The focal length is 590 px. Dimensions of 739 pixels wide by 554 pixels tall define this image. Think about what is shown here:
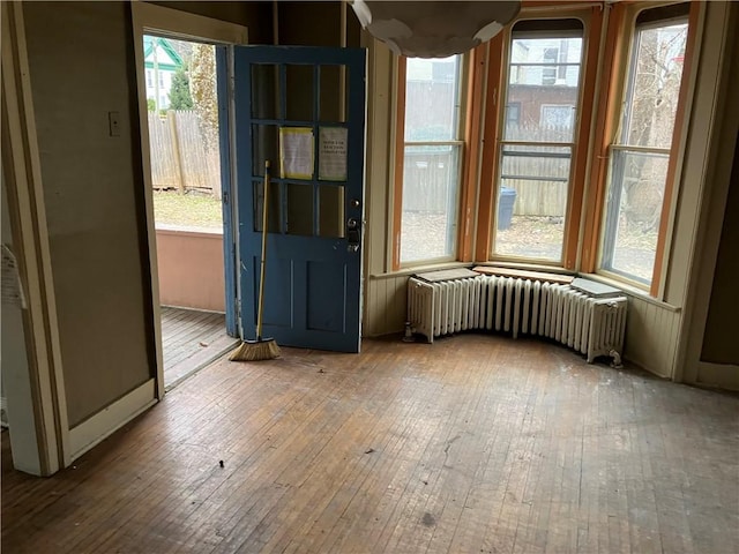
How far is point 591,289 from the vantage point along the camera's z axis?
4.30m

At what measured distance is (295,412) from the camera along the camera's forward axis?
3.40 meters

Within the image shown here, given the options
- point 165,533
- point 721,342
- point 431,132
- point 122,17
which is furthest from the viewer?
point 431,132

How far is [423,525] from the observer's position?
2.47 meters

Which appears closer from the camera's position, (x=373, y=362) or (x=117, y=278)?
(x=117, y=278)

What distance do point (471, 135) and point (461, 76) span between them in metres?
0.45

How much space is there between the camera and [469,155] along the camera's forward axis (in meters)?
4.67

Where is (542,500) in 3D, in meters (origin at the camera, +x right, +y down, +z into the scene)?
(0.78, 1.00, 2.66)

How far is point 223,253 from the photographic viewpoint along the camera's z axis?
4.52m

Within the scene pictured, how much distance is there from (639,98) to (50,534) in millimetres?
4296

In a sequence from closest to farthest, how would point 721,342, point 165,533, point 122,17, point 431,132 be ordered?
point 165,533 → point 122,17 → point 721,342 → point 431,132

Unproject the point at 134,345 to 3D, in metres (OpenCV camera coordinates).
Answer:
(-1.29, 0.38, 3.26)

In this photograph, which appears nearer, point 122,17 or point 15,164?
point 15,164

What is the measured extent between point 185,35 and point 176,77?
2624 millimetres

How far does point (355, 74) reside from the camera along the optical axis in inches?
148

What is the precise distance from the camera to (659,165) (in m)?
4.02

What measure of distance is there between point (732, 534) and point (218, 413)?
8.37 feet

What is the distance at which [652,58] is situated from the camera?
4.02 meters

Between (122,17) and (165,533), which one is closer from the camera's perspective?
(165,533)

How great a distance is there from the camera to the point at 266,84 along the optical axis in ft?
13.3

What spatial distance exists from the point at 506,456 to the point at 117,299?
216cm

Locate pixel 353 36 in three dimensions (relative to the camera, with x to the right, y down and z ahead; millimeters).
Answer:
(-108, -1665, 4098)

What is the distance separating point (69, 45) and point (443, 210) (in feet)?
9.61
